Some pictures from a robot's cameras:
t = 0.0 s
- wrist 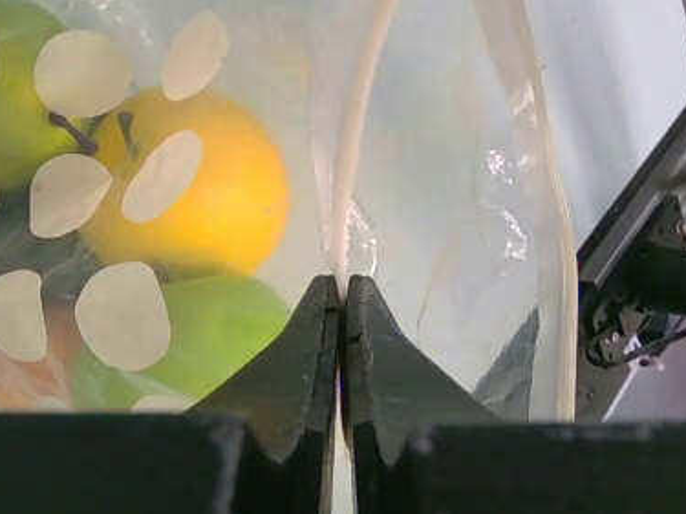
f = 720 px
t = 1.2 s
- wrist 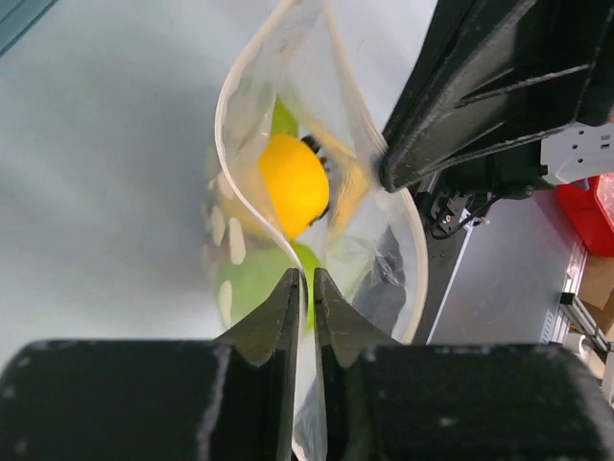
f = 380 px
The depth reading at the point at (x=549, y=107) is 147 mm.
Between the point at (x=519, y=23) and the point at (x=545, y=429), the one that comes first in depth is the point at (x=545, y=429).
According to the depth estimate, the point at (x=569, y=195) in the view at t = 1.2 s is 787 mm from the camera.
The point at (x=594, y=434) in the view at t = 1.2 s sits 30 mm from the camera.
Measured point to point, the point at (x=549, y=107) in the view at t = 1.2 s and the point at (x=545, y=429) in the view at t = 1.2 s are 155 mm apart.
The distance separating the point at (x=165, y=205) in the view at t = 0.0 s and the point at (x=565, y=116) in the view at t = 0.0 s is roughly 429 mm.
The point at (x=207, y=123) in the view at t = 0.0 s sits 272 mm from the camera.
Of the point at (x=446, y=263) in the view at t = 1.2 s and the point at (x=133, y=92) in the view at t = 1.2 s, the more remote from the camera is the point at (x=446, y=263) in the view at t = 1.2 s.
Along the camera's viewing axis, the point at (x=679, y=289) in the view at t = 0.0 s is 645 mm out.
